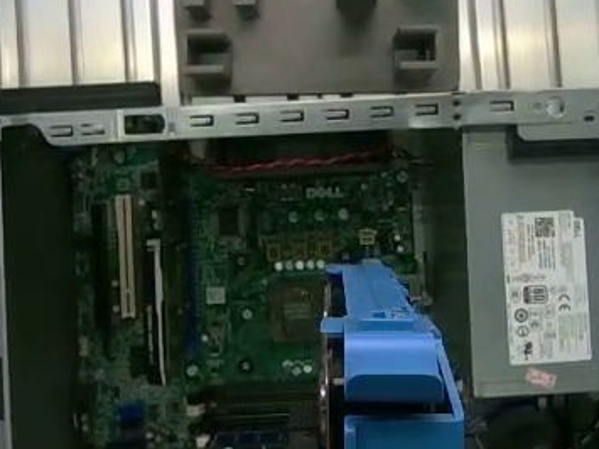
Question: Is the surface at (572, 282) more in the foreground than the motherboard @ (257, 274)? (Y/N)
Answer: Y

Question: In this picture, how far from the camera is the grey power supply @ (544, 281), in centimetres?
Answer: Around 33.9 cm

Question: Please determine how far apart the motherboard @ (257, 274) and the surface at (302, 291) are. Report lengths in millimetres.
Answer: Around 35 mm

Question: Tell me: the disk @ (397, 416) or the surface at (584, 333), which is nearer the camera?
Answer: The disk @ (397, 416)

